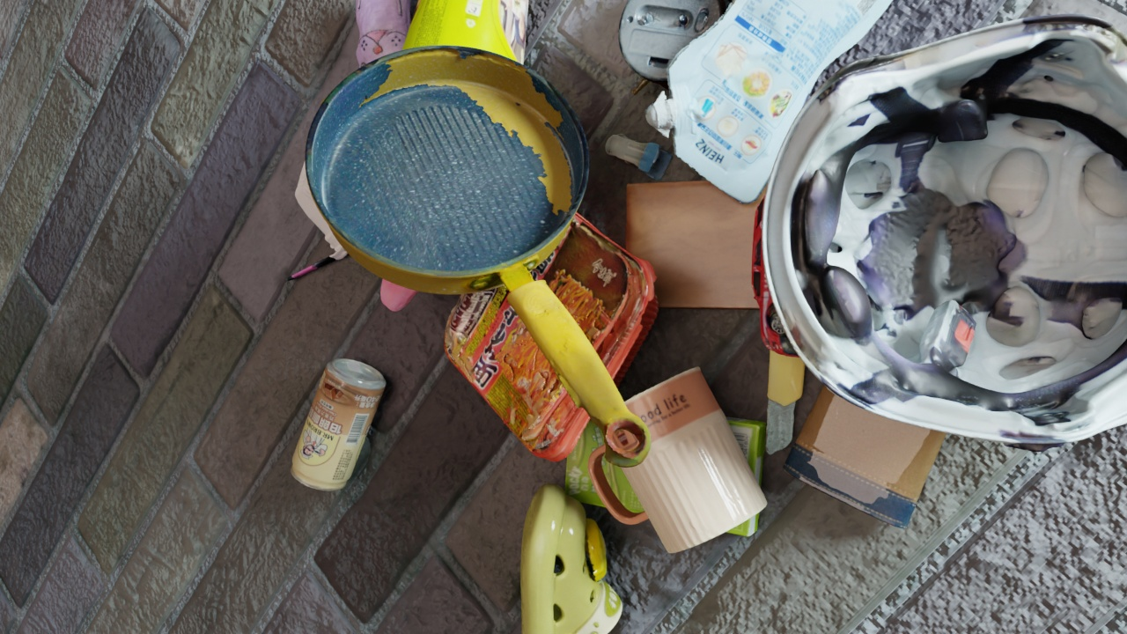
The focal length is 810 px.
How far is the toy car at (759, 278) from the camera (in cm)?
56.6
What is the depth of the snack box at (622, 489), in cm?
63.6
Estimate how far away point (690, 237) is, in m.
0.619
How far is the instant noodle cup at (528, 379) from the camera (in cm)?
63.1
